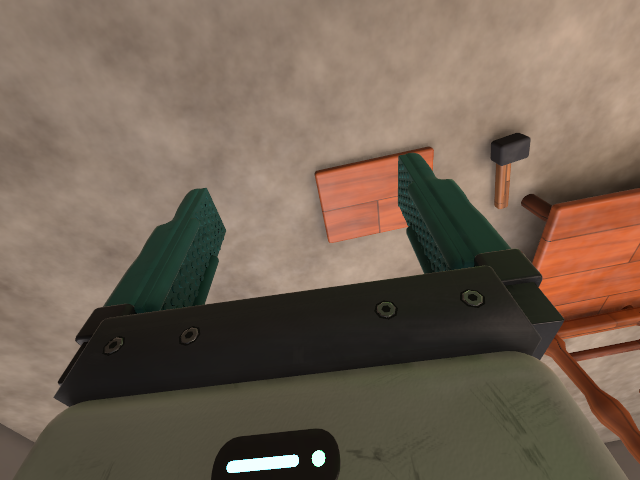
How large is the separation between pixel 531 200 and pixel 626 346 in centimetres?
52.0

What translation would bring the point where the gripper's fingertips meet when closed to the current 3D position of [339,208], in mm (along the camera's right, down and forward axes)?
(59, -61, 626)

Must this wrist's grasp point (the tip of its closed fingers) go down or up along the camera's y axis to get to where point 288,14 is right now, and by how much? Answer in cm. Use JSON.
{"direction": "up", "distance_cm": 40.5}

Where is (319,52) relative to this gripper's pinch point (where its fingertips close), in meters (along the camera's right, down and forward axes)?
(0.006, -0.358, 0.444)

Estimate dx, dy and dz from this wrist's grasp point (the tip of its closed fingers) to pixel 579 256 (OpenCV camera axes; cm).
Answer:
(72.5, 6.9, 65.8)

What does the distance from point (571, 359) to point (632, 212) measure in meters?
0.432

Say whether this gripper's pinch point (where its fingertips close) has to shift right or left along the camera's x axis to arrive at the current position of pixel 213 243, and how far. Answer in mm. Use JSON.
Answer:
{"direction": "left", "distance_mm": 44}

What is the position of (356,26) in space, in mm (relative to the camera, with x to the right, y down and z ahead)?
(72, -421, 577)

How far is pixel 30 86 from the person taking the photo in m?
0.575

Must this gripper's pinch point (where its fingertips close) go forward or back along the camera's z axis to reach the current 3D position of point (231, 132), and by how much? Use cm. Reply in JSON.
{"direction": "forward", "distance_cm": 51.2}

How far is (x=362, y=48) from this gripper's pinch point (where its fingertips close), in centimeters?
58.8

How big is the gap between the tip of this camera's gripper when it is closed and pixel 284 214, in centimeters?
65.5

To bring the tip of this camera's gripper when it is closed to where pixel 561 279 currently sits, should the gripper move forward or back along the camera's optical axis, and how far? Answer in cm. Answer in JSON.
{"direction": "forward", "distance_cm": 70.5}

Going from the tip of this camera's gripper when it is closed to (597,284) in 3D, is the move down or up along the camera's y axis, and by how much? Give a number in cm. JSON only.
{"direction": "down", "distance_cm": 15.8}

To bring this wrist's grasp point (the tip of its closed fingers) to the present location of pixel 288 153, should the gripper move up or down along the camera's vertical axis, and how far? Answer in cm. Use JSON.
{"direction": "up", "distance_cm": 18.5}

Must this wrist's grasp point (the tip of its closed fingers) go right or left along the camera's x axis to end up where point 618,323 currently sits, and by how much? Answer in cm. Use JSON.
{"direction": "right", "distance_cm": 94.2}

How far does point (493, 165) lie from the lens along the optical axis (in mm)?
784

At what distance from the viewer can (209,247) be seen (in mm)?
137

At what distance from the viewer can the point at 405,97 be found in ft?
2.173

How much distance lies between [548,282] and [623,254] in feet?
0.676
